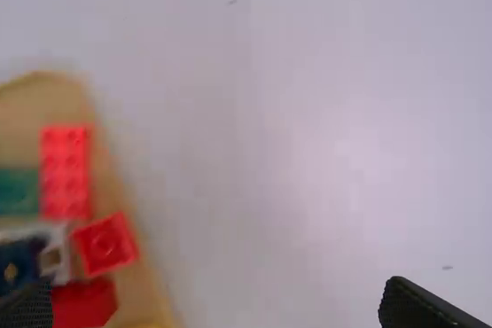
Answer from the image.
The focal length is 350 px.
(1) Which way should I slide the crop box to centre the red block at (66,171), left or right?
Options: left | right
Solution: left
(2) With the camera's leftward direction counted as positive, is the sideways correction the gripper needs to line up with the red block at (66,171) positive or negative?
Options: positive | negative
Solution: positive
